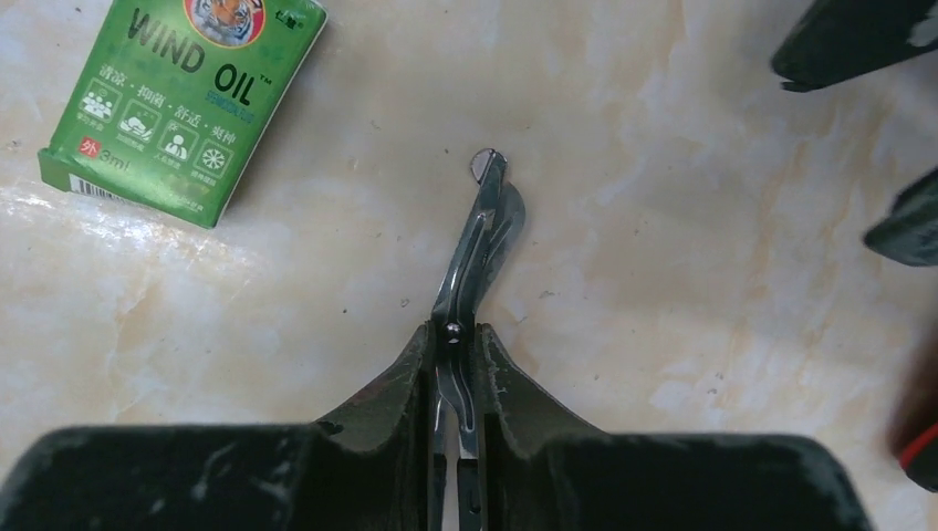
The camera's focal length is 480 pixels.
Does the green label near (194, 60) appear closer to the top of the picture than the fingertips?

Yes.

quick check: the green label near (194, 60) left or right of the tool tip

Left.

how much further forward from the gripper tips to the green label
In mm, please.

~16 millimeters.

